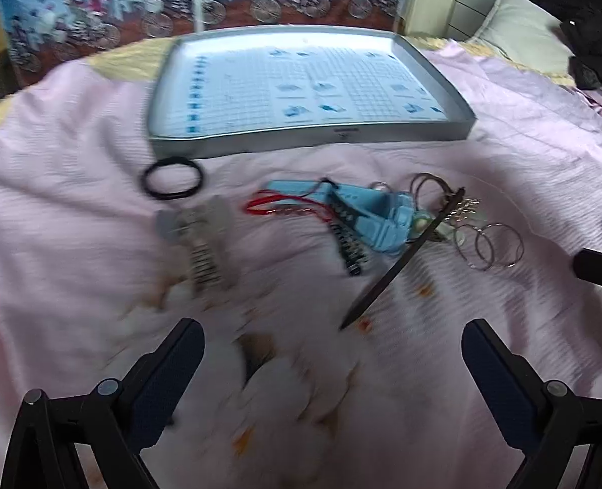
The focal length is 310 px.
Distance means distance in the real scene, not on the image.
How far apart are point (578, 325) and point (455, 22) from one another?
1386 millimetres

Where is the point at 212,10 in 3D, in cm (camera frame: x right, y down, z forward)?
(-31.2, -75.4, 77.1)

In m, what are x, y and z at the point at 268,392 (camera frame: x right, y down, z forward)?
(-0.017, 0.072, 0.138)

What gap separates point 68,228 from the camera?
19.4 cm

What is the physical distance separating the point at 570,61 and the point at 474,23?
53.9 centimetres

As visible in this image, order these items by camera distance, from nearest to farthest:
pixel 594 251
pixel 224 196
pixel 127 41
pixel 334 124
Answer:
pixel 594 251
pixel 224 196
pixel 334 124
pixel 127 41

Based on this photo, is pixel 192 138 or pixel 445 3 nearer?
pixel 192 138

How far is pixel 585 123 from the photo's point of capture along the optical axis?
0.343 m

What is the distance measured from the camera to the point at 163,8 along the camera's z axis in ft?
2.323

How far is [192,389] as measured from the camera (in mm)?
135

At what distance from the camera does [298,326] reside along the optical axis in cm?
16.3

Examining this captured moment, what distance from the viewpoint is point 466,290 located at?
192mm

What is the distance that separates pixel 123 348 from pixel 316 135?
0.233 m

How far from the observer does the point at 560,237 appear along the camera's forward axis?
232 millimetres

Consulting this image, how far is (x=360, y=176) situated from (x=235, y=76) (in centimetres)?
22.0

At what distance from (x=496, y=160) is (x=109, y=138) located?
42.4cm

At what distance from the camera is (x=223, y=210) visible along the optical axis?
0.663 ft

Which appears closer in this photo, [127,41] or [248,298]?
[248,298]

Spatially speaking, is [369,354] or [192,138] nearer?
[369,354]

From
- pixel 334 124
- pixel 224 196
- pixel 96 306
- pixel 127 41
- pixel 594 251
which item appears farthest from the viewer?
pixel 127 41

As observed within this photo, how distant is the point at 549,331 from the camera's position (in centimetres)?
18.0

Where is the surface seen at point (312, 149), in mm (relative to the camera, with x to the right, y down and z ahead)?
(10, -88, 281)

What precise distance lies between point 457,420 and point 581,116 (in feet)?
1.941
